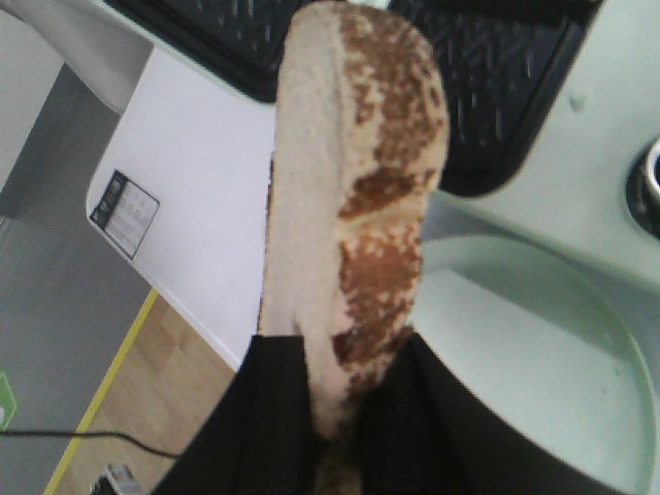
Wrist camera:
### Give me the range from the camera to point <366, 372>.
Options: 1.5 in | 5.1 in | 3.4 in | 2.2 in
3.4 in

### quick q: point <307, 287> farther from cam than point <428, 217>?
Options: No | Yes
No

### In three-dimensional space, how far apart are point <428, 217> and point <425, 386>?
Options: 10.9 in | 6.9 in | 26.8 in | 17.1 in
10.9 in

